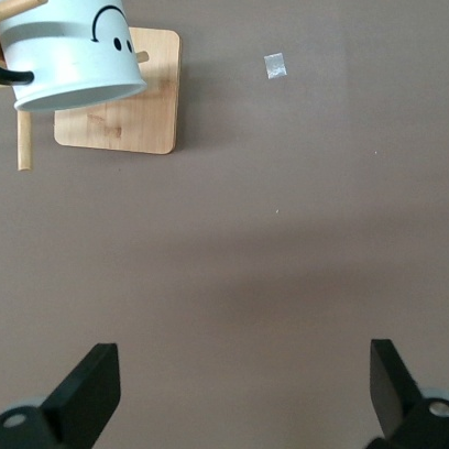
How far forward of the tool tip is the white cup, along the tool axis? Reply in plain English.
That'd be 12.9cm.
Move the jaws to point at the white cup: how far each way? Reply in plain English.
You'd go 12.6cm to the left and 14.5cm up.
